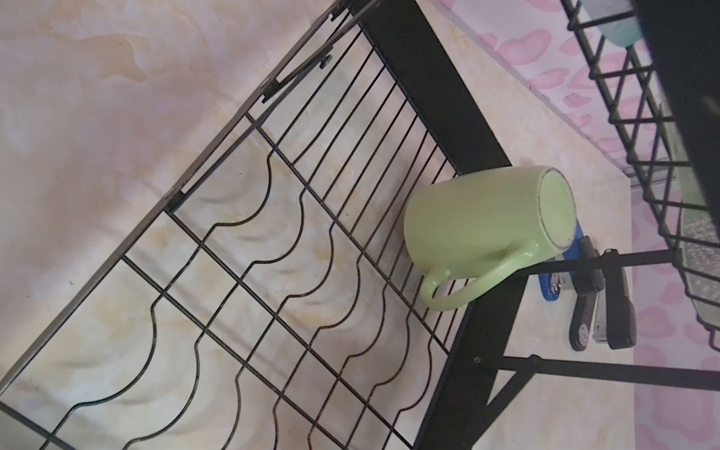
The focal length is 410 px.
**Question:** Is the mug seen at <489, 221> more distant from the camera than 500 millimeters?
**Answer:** No

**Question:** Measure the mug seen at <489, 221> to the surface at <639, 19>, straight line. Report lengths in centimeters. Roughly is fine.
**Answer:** Roughly 21 centimeters

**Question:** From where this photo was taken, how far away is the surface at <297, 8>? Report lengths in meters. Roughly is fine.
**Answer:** Roughly 0.36 meters

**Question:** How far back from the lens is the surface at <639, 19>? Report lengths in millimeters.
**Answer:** Roughly 122 millimeters

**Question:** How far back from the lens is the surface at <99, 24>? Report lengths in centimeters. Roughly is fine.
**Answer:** Roughly 24 centimeters

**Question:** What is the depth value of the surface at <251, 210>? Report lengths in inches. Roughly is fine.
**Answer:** Roughly 12 inches

